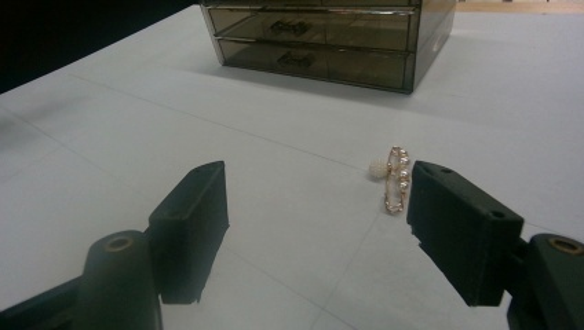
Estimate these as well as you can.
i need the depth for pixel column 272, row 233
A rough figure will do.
Its depth is about 7in.
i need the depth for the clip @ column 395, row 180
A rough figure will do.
Its depth is about 7in.
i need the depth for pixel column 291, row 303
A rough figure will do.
Its depth is about 6in.
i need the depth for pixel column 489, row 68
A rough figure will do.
Its depth is about 10in.
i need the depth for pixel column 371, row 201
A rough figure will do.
Its depth is about 7in.
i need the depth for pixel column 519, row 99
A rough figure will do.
Its depth is about 9in.
